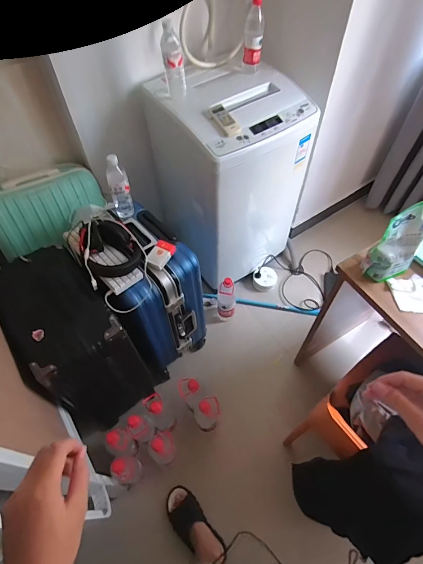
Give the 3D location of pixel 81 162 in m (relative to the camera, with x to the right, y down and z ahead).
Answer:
(-0.585, -0.541, 1.538)

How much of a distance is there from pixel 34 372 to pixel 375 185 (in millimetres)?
2026

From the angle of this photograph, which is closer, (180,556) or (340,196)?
(180,556)

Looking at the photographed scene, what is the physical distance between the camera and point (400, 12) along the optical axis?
128.1cm

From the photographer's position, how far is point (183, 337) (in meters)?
1.41

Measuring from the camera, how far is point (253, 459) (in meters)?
1.51

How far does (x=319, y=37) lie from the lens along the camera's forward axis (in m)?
1.20

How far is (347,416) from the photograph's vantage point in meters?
0.87

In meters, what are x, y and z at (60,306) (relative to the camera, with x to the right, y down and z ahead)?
(-0.456, 0.075, 1.027)

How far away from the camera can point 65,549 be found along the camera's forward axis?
330 mm

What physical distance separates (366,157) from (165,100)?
1240mm

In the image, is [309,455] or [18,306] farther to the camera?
[309,455]

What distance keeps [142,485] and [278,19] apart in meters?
1.85

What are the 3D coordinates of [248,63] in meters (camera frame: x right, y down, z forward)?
(0.140, -0.818, 1.275)

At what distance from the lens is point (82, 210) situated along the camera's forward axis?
1.35m

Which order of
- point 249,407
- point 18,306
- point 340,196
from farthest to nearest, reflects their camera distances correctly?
point 340,196
point 249,407
point 18,306

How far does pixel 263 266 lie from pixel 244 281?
0.13 m

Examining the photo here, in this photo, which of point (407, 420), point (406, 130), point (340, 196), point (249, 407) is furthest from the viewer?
point (340, 196)

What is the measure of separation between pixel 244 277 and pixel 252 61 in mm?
1015

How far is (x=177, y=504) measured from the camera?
1.29m

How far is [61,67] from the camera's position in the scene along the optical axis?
3.678 ft

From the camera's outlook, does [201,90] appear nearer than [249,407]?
Yes

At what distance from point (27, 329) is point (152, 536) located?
0.95m
